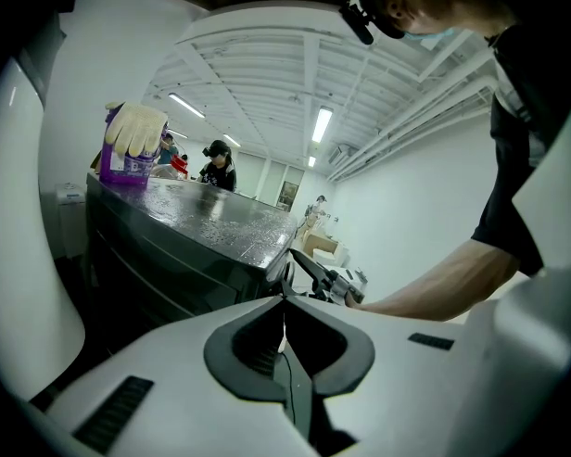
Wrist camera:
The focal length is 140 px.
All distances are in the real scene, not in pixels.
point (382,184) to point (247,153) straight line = 4.49 metres.
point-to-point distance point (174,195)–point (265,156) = 5.11 metres.
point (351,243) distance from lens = 2.64 metres.
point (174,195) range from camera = 0.27 metres.
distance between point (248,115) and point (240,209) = 3.89 metres.
